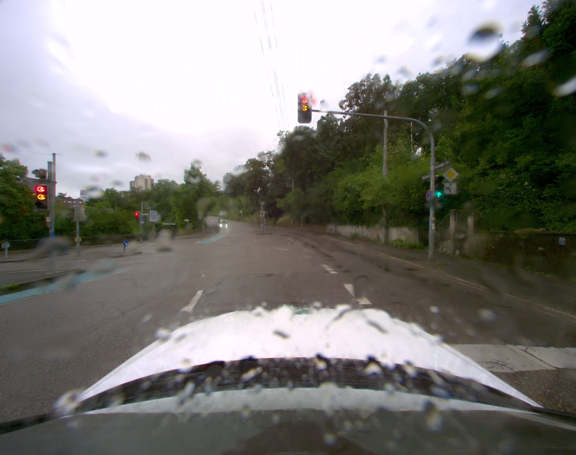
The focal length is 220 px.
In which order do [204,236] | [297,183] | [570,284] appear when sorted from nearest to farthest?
[570,284] → [204,236] → [297,183]

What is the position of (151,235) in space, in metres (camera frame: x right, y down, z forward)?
(-19.19, 1.28, 29.51)

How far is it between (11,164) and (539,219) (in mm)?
38942

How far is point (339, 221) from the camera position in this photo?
82.7ft

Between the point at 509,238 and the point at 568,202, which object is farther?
the point at 509,238

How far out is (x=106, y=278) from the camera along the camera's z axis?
708cm

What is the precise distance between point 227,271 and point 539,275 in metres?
9.07

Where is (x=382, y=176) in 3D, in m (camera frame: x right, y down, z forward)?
(5.90, -3.23, 14.12)

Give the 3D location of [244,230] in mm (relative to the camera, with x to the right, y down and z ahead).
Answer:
(-7788, 724, 35174)

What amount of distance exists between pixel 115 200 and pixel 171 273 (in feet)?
252

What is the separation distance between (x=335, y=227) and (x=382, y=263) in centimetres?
1804

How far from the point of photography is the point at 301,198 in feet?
118

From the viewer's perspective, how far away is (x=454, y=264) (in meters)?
7.70

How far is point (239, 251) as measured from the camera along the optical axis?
1255 centimetres

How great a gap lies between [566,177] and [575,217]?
112 cm

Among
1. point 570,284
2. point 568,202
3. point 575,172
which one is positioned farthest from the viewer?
point 568,202

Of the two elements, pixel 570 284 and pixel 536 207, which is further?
pixel 536 207

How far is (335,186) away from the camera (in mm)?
24100

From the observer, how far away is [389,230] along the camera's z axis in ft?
49.6

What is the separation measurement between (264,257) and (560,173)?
1013 cm

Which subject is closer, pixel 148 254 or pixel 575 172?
pixel 575 172

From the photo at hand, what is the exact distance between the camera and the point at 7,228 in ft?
69.3

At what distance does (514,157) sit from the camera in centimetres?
718
